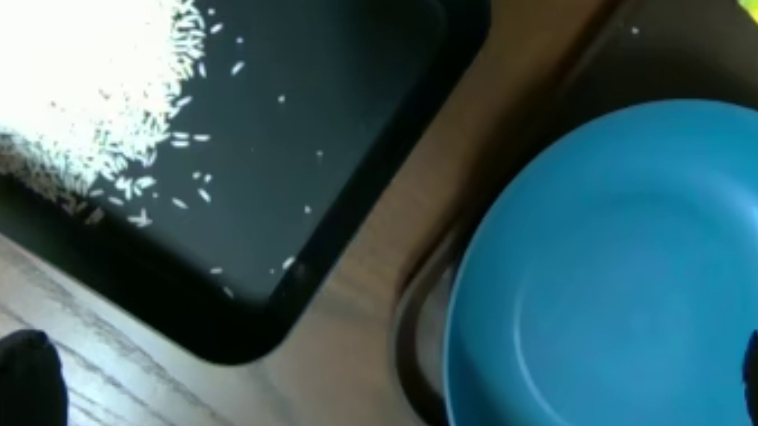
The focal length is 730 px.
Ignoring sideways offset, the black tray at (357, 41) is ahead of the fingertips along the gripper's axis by 23.5 cm.
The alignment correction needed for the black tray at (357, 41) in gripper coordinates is 1.8 cm left and 4.3 cm down.
